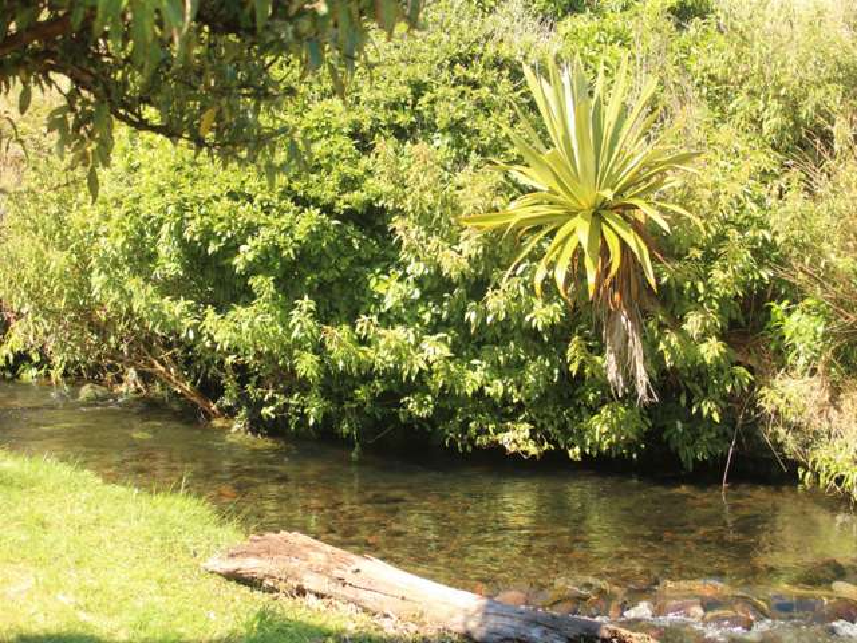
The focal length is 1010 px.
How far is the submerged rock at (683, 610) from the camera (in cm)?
791.8
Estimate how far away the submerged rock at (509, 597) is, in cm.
803.1
